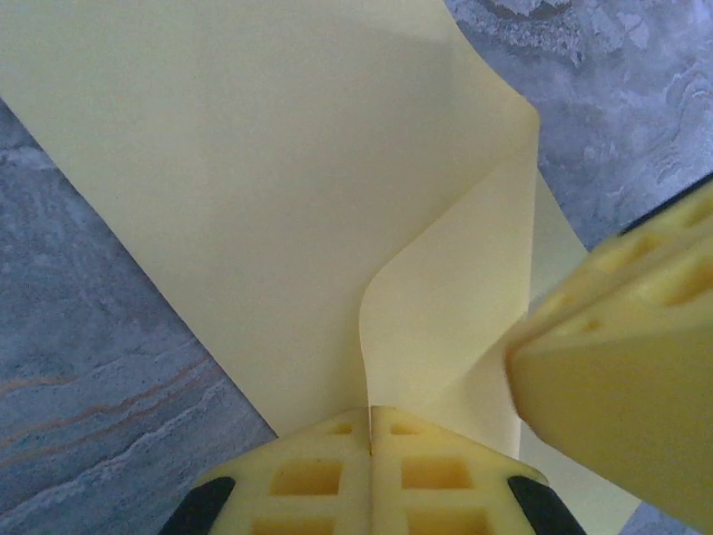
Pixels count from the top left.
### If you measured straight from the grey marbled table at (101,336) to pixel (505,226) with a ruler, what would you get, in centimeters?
9.6 cm

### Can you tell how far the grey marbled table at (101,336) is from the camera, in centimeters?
7.5 cm

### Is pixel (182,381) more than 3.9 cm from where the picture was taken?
yes

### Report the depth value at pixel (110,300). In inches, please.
3.0 in

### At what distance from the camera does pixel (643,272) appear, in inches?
2.6 in

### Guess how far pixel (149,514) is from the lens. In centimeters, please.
7.7 cm

